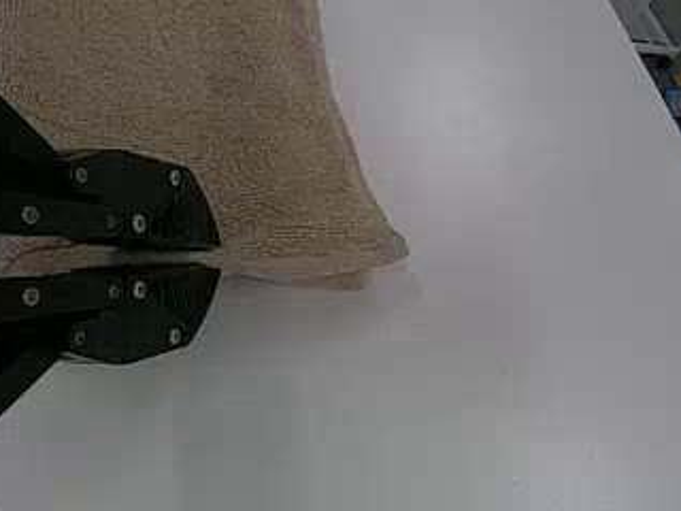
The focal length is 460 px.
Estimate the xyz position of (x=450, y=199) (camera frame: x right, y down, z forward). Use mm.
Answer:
(66, -34, 273)

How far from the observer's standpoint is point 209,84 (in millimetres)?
259

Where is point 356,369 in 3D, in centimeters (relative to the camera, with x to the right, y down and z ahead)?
(0.8, 5.4, 21.8)

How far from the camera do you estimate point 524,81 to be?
33.2cm

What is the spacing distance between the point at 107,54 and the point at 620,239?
12.79 inches

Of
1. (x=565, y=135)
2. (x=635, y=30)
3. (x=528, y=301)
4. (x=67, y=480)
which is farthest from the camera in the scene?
(x=635, y=30)

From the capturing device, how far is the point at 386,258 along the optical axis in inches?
9.21

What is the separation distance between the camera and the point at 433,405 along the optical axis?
218mm

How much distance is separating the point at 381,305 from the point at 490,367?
6.4 centimetres

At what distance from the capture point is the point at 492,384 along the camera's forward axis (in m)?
0.228

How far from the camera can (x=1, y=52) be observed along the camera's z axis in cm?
24.7

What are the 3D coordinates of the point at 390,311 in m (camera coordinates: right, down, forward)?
(0.026, 0.029, 0.234)

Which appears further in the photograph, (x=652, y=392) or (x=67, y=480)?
(x=652, y=392)

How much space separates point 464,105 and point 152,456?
0.270 metres

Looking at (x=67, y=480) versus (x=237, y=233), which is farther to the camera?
(x=237, y=233)

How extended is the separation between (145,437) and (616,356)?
0.241 metres

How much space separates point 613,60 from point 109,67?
0.374m

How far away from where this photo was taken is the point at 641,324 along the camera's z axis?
10.33 inches

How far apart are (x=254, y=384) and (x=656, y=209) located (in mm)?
290

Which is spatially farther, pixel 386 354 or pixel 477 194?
pixel 477 194

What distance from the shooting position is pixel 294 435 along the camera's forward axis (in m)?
0.200

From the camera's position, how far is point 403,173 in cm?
27.4

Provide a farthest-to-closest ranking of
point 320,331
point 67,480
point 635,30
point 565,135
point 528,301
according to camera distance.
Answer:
point 635,30 > point 565,135 > point 528,301 > point 320,331 > point 67,480
